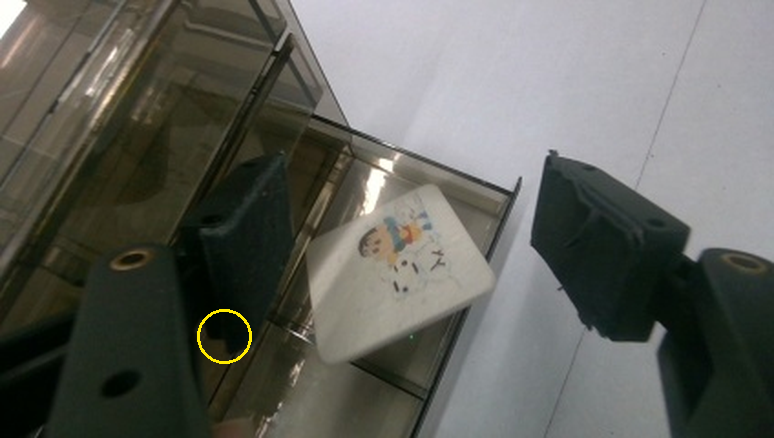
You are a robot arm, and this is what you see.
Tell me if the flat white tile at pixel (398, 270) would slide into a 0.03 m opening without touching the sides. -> no
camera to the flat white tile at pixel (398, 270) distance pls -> about 0.137 m
